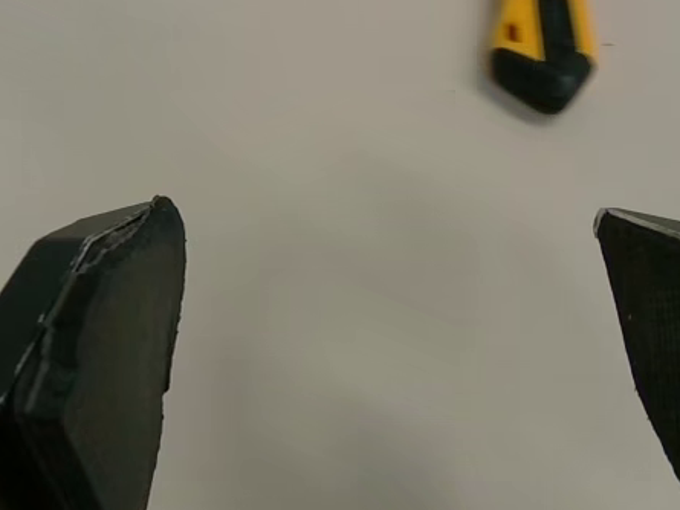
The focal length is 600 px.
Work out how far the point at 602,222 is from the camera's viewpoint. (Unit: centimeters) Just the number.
9.6
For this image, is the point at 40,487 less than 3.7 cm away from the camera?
No
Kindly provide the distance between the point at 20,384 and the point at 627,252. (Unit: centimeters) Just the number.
8.1
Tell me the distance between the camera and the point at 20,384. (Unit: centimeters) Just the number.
5.5
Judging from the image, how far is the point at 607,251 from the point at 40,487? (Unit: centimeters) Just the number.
8.4
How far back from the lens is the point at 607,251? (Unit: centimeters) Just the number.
9.5
